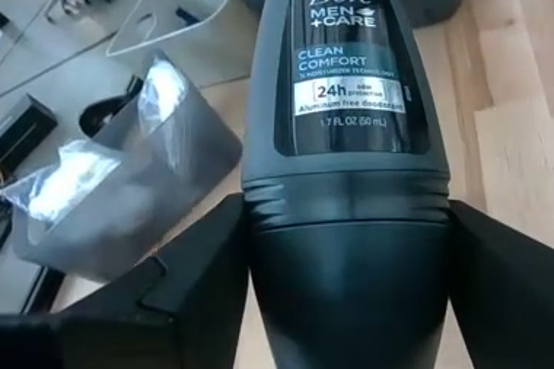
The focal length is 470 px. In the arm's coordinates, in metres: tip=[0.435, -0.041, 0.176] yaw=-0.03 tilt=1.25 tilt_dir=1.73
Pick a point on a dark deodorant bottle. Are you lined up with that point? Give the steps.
Dark deodorant bottle: at (344, 166)
Where the gripper would land if lowered straight down: (345, 217)
Gap right in the picture ≈ 0.010 m
Gap up in the picture ≈ -0.008 m, after correcting for the viewing angle (in raw pixels, the point is above the landing spot)
Picture right, in the arm's axes = (cos(yaw), sin(yaw)) = (cos(-0.03), sin(-0.03)) = (1.000, -0.030)
Picture up, in the arm's axes = (-sin(yaw), cos(yaw)) = (0.030, 1.000)
Move = gap right × picture right + gap up × picture up = 0.010 × (1.000, -0.030) + (-0.008) × (0.030, 1.000) = (0.010, -0.008) m
Goal = tip + move = (0.435, -0.041) + (0.010, -0.008) = (0.445, -0.049) m
Length of the move = √(0.010² + (-0.008)²) = 0.013 m
Lined up (within 0.02 m)? 0.013 < 0.02, so yes
